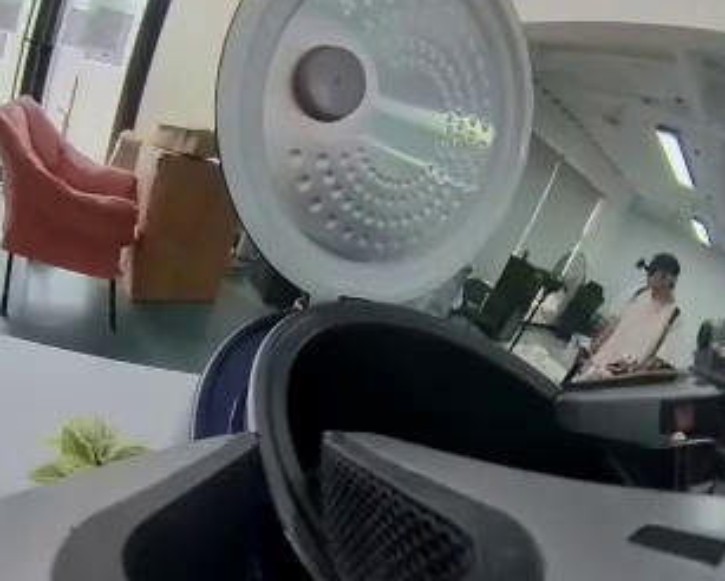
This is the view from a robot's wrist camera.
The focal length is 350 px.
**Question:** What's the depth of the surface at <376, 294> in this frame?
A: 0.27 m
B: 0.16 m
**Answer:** A

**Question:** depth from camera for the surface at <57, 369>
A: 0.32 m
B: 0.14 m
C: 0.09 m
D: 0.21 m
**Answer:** A

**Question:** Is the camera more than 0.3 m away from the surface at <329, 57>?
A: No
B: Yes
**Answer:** A

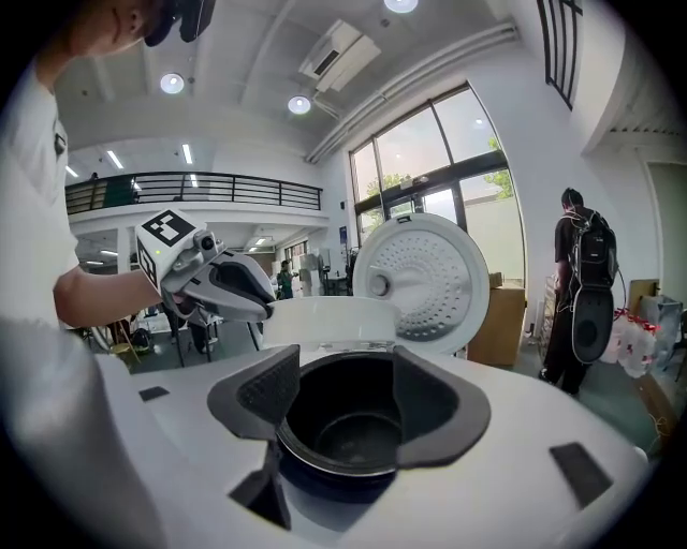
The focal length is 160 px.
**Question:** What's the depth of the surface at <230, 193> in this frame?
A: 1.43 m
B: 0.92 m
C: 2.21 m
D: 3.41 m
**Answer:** D

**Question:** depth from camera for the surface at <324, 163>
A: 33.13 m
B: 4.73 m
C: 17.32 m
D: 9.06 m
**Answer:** B

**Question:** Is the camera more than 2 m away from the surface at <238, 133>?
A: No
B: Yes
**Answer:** B

